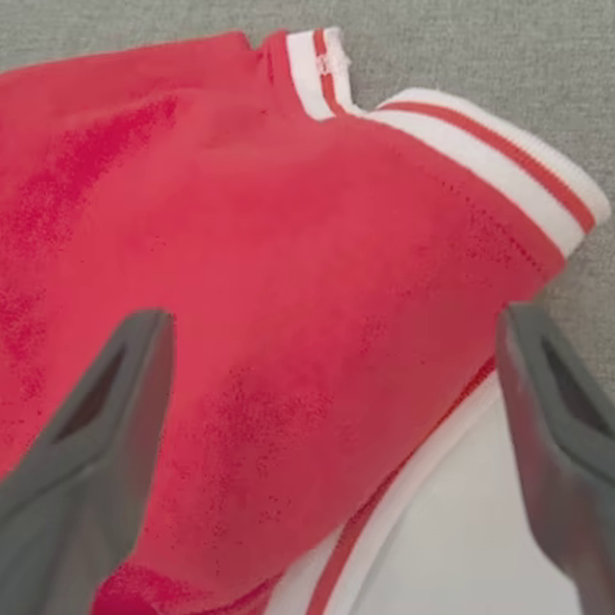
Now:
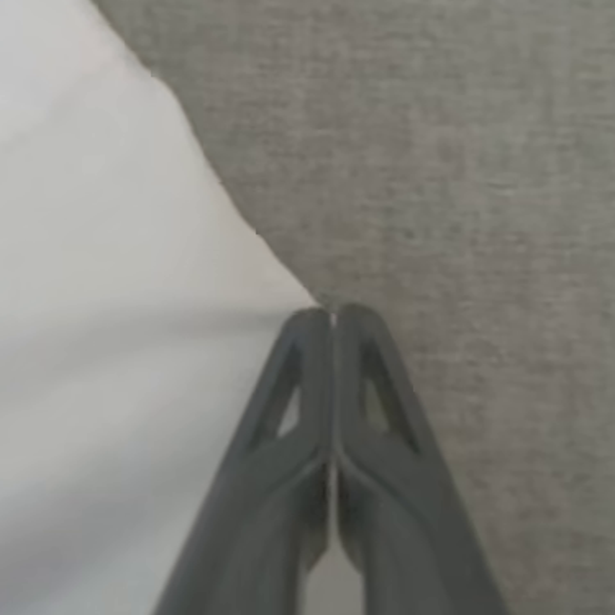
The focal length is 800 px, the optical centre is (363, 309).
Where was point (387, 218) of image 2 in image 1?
out of view
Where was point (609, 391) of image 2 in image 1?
out of view
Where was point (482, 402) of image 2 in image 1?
out of view
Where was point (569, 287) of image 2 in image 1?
out of view
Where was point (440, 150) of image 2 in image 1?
out of view
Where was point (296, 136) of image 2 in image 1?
out of view
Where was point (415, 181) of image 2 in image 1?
out of view
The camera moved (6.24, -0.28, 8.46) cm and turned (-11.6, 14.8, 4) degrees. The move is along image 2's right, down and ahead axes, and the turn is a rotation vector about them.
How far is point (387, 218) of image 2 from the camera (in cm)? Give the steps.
Match in image 1: out of view, so can't triangulate
Depth ~ 11.0 cm
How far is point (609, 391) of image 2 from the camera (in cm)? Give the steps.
Match in image 1: out of view, so can't triangulate
Depth ~ 10.8 cm
